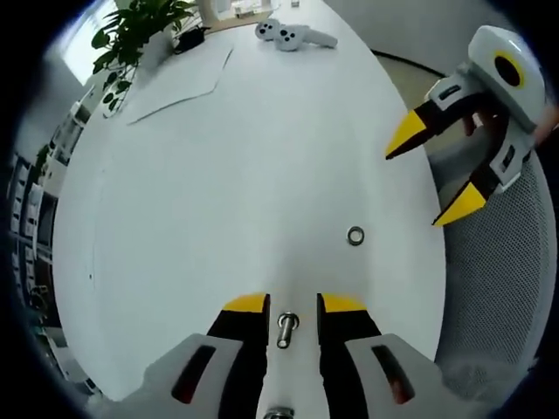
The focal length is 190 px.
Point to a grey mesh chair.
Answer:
(498, 297)

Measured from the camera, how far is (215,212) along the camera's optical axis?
7.75 inches

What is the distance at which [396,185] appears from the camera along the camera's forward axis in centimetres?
19.1

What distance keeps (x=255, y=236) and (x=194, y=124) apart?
204mm

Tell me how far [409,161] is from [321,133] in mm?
120

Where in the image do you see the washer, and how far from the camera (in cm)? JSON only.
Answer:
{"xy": [355, 235], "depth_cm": 18.1}

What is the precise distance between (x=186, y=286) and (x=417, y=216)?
0.923 ft

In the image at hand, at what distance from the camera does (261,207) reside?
0.639 feet

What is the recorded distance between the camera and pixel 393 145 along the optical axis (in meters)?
0.134

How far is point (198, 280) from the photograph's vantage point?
17.9 cm

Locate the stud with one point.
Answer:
(286, 327)

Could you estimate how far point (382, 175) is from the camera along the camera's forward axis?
0.641 feet

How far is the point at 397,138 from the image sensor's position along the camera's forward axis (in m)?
0.130

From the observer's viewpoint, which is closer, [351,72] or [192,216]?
[192,216]

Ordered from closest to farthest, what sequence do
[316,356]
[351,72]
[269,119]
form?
[316,356] < [269,119] < [351,72]

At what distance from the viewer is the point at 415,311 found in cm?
15.3

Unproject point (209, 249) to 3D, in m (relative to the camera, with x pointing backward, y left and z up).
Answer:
(-0.187, 0.089, -0.040)

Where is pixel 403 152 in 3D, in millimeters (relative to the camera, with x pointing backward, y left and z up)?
(-137, -102, 54)

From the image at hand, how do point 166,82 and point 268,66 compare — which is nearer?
point 268,66

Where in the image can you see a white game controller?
(288, 33)

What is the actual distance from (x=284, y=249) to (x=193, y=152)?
0.589 ft
